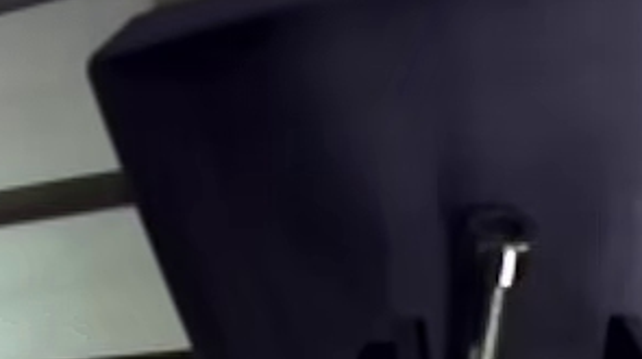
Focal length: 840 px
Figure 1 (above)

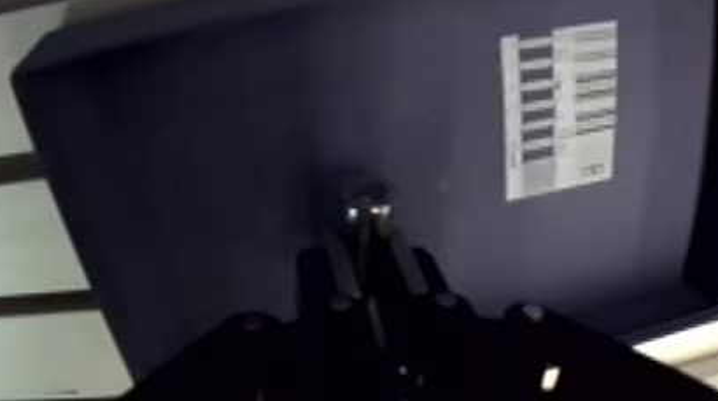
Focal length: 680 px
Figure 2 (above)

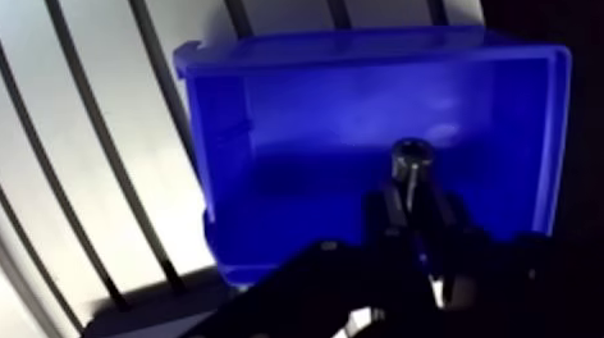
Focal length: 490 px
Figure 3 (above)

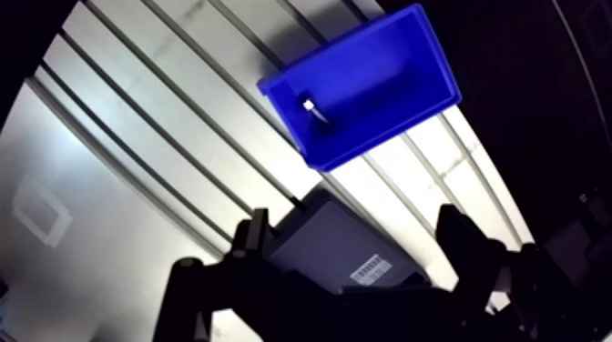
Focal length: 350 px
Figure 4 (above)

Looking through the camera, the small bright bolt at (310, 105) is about 0.363 m away.
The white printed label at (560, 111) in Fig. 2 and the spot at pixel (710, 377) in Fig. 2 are 0.164 m apart.
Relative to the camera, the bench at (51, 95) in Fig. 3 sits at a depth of 0.263 m.
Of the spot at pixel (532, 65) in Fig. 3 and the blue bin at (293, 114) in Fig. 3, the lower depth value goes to the spot at pixel (532, 65) in Fig. 3.
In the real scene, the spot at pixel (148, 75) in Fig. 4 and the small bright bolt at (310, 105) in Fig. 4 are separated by 0.184 m, point to point.
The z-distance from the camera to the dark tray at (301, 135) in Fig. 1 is 0.171 m.
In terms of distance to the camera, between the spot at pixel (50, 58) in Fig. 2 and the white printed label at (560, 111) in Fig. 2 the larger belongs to the white printed label at (560, 111) in Fig. 2.
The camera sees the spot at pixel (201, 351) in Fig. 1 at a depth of 0.167 m.
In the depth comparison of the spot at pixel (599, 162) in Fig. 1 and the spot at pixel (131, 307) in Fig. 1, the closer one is the spot at pixel (599, 162) in Fig. 1.
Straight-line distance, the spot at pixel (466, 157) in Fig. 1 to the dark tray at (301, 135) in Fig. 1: 0.034 m.
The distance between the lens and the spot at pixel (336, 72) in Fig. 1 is 0.166 m.
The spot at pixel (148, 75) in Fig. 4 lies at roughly 0.357 m from the camera.
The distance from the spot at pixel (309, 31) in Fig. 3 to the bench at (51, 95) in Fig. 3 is 0.156 m.
